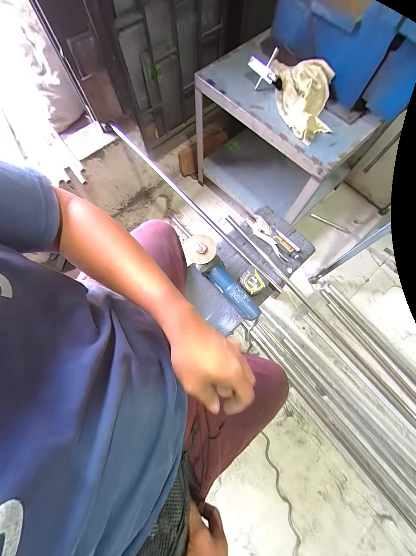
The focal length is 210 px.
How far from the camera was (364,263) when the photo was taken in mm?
1057

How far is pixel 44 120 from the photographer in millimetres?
975

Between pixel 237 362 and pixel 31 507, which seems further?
pixel 237 362

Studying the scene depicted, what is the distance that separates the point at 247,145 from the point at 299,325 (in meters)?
0.947

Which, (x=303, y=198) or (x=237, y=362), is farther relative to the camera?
(x=303, y=198)

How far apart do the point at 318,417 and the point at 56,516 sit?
105.0cm

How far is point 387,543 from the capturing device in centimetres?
78.1

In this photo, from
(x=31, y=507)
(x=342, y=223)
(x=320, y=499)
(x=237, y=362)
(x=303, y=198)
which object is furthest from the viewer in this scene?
(x=342, y=223)

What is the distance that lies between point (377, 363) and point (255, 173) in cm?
108.6

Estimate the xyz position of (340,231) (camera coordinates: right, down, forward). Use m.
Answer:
(0.713, -0.248, 1.116)

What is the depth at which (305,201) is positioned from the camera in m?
0.749

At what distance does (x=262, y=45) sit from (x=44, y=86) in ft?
2.922

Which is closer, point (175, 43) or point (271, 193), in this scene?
point (175, 43)

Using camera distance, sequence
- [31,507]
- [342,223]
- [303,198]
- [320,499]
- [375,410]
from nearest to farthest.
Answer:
[31,507] → [303,198] → [320,499] → [375,410] → [342,223]

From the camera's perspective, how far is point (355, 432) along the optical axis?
870mm

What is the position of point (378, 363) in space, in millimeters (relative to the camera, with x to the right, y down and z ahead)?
(797, 397, 967)

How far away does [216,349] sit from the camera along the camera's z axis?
0.272 meters

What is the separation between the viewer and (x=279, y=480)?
832 mm

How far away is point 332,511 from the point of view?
80.1 centimetres

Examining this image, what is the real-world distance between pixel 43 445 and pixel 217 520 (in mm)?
400

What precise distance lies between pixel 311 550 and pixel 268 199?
1445 millimetres

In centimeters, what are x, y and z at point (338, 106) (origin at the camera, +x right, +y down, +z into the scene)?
(40.9, -53.9, 65.2)

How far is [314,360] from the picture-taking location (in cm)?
96.4
